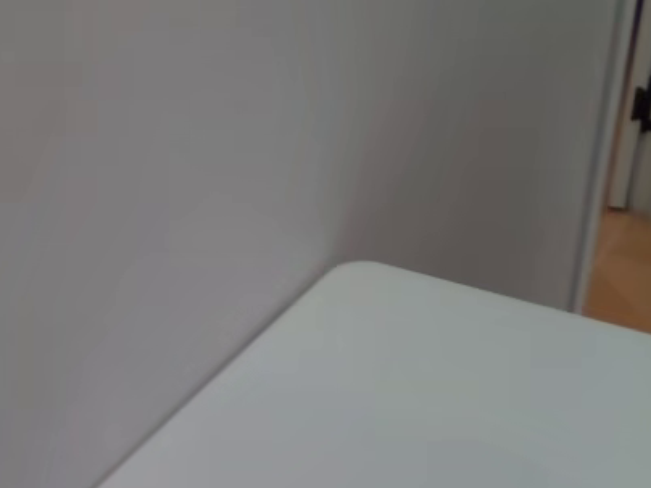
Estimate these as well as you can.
distance from camera to the spot at [624, 244]: 209 centimeters
distance from camera to the spot at [140, 148]: 48 centimeters
distance from camera to the spot at [597, 97]: 124 centimeters
distance from camera to the spot at [617, 78]: 127 centimeters
distance from camera to the spot at [237, 427]: 55 centimeters
distance from camera to the spot at [571, 393]: 57 centimeters
the spot at [139, 5] camera range: 46 centimeters
the spot at [571, 393] → the spot at [139, 5] length: 32 centimeters
